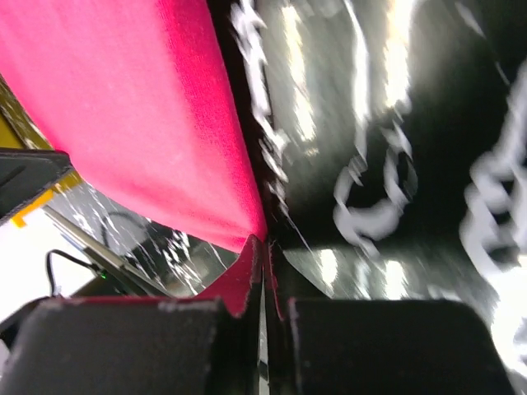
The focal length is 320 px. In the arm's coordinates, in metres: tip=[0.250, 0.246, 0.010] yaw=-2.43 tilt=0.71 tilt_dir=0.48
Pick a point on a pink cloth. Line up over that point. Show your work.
Pink cloth: pixel (119, 80)
Where the gripper would land: (268, 238)
Gap right in the picture ~ -0.073 m
Gap up in the picture ~ 0.062 m
Picture right, in the arm's axes = (cos(yaw), sin(yaw)) = (cos(-2.43), sin(-2.43)) = (-0.757, -0.653)
Picture up, in the arm's axes = (-sin(yaw), cos(yaw)) = (0.653, -0.757)
Move = gap right * picture right + gap up * picture up = -0.073 * (-0.757, -0.653) + 0.062 * (0.653, -0.757) = (0.096, 0.001) m
Target = tip + move = (0.250, 0.246) + (0.096, 0.001) = (0.346, 0.247) m
Distance to move = sqrt(0.096**2 + 0.001**2) = 0.096 m
Lined up before moving (within 0.02 m)? 0.096 >= 0.02, so no
